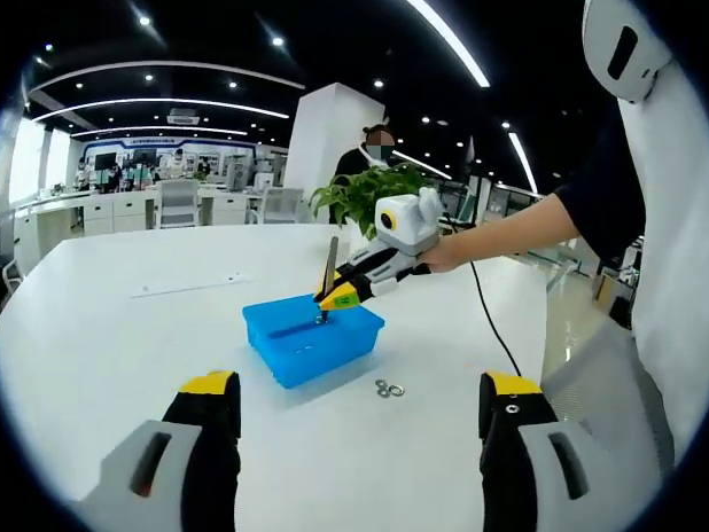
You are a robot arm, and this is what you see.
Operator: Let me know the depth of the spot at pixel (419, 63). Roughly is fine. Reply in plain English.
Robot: 2.3 metres or so.
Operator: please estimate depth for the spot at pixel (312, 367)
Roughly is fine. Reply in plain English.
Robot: Looks like 0.3 metres.
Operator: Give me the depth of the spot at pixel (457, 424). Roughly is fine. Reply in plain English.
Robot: It's about 0.2 metres away.
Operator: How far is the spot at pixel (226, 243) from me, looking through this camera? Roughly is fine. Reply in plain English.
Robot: About 0.7 metres.
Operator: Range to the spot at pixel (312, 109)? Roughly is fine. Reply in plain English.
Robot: The spot at pixel (312, 109) sits about 3.2 metres away.
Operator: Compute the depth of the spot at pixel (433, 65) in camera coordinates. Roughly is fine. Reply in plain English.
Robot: 2.2 metres.
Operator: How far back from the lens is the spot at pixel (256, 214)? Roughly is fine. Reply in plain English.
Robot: It's roughly 2.6 metres from the lens.
